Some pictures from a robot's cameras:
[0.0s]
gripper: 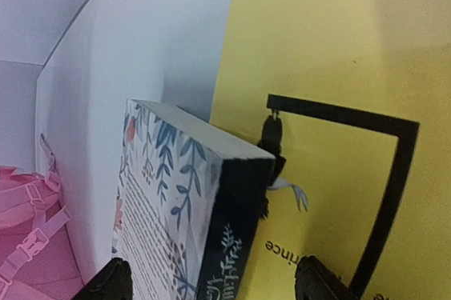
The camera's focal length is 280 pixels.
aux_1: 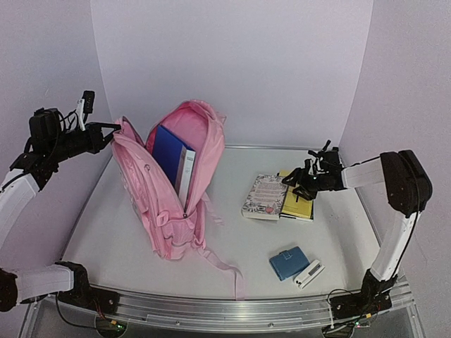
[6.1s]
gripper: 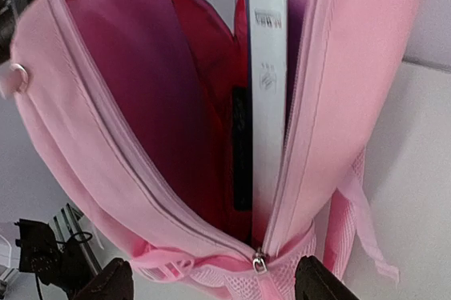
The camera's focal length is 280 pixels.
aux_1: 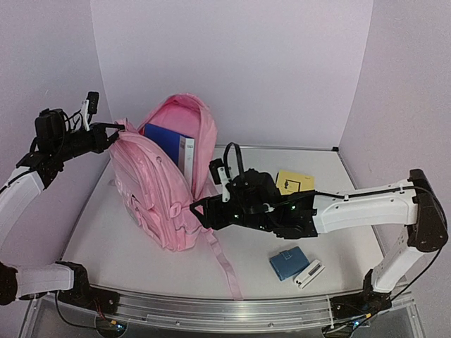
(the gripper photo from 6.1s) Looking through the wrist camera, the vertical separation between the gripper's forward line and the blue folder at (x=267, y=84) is 1.9 inches up.
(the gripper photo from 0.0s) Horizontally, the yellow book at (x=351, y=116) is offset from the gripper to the right.
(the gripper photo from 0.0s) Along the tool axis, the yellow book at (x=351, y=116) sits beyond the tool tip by 0.8 inches.
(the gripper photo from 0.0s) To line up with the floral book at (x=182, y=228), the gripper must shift left.
